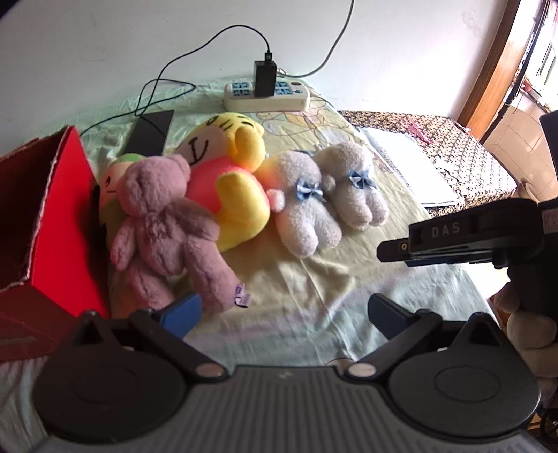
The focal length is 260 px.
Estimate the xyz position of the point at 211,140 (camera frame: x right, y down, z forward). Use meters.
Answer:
(-0.082, -0.098, 0.259)

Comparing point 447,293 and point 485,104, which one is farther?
point 485,104

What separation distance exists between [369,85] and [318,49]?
240mm

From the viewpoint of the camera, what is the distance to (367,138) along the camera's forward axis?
2.150 feet

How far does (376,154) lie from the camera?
1.409 ft

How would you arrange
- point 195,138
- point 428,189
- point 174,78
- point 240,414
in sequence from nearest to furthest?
point 240,414 < point 195,138 < point 174,78 < point 428,189

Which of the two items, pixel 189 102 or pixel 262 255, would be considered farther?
pixel 189 102

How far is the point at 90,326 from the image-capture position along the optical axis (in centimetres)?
7.2

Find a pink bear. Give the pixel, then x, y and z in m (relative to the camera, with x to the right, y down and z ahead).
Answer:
[164,226], at (-0.102, -0.005, 0.199)

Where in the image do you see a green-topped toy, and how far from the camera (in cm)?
(111, 178), 23.0 cm

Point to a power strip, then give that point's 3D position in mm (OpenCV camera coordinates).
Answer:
(267, 105), at (-39, -241, 451)

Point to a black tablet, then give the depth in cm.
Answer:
[150, 134], 37.7 cm

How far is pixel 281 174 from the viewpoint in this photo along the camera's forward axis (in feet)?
0.86

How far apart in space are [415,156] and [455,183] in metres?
0.15

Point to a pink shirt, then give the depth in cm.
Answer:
[204, 181], 24.2 cm

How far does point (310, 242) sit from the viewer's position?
257 millimetres

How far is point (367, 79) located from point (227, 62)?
449 mm

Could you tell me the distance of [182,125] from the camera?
41.0 cm

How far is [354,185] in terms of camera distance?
0.977ft

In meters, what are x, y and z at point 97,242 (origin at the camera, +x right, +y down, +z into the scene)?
(-0.207, 0.011, 0.228)

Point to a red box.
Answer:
(52, 208)

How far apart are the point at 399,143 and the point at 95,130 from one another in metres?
0.78

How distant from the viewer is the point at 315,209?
27.5 cm
